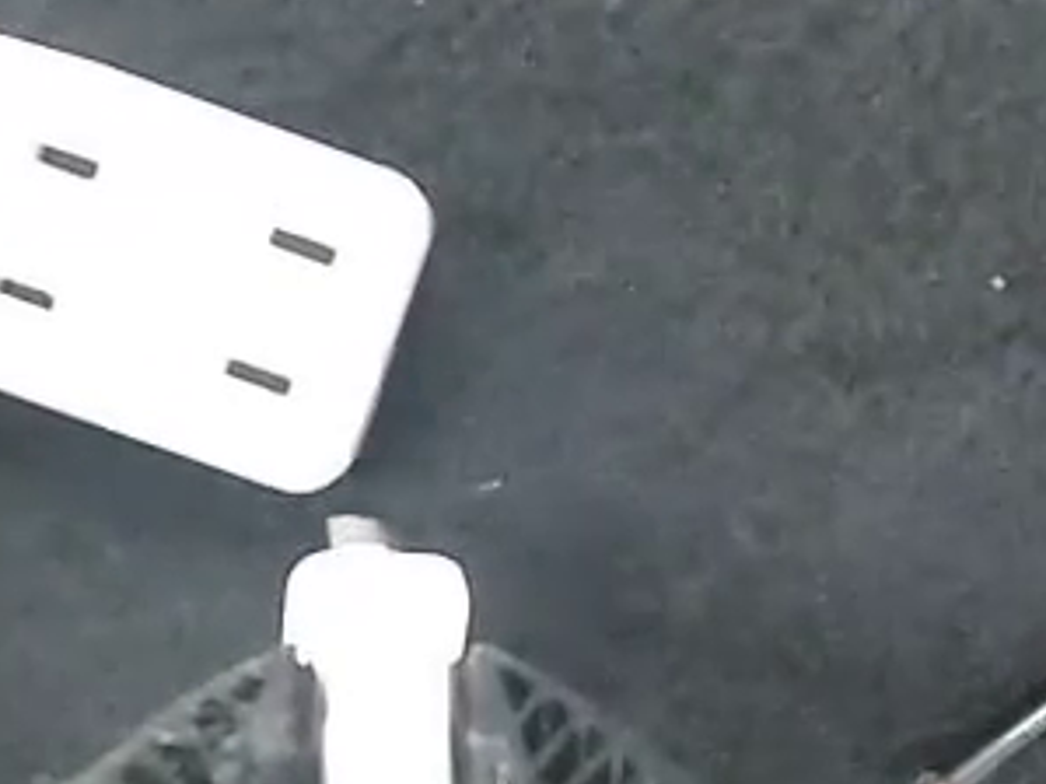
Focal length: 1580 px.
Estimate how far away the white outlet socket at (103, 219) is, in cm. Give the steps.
Physical size ≈ 3.0 cm
Edges: (36, 405), (152, 86)
Size in pixels = √((152 − 36)² + (405 − 86)²) = 339 px
Distance from the camera = focal length × physical size / size in pixels = 1580 × 3.0 / 339 = 14.0 cm
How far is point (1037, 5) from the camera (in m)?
0.154
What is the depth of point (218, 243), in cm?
13.8
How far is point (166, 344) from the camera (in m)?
0.139
